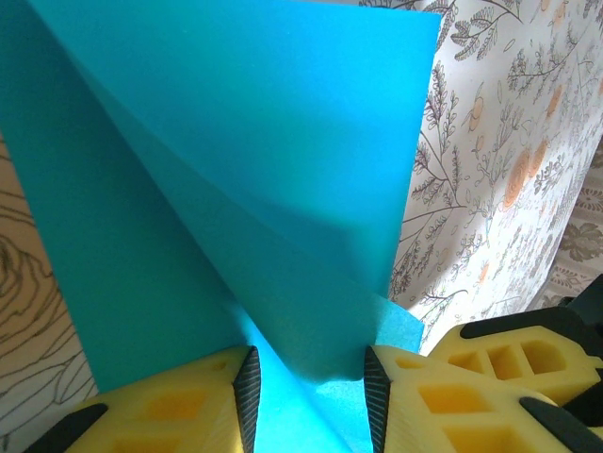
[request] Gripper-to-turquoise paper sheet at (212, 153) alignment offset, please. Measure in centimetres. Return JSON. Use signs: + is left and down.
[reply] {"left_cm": 1.9, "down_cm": -5.4}
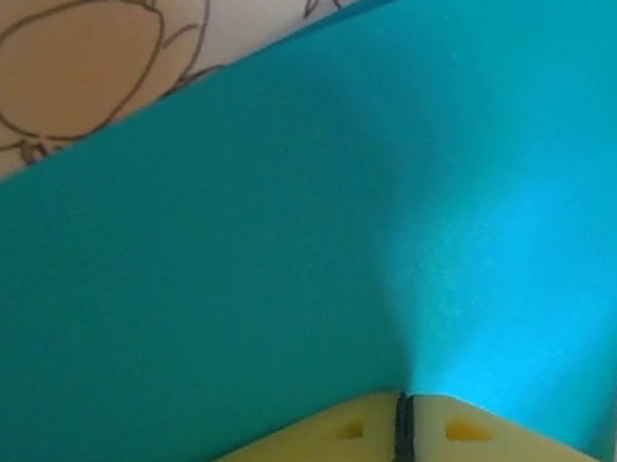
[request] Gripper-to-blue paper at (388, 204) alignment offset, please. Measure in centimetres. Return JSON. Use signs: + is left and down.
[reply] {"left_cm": 0.2, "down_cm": -3.5}
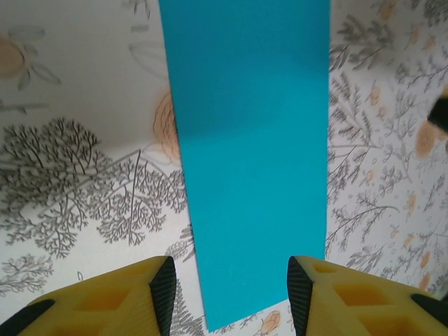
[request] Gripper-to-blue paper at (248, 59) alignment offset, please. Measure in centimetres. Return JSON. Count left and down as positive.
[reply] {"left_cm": -1.0, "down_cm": -6.0}
